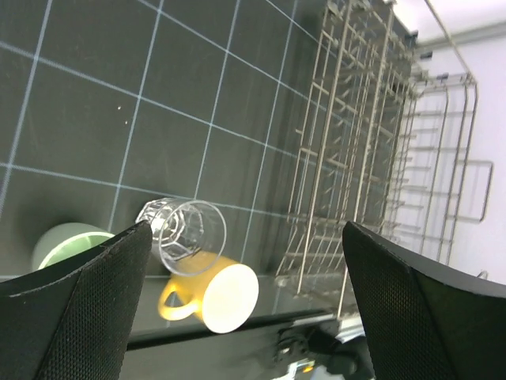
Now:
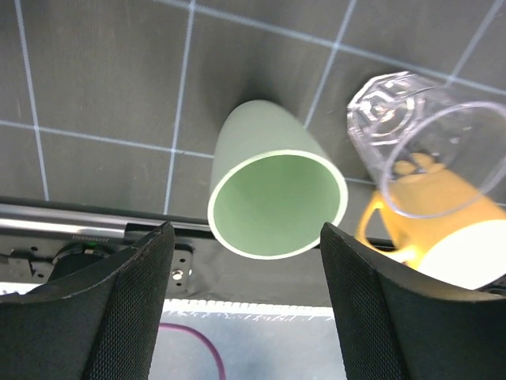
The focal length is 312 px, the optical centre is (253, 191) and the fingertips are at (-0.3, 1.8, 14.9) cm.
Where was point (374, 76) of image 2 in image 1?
[148, 201]
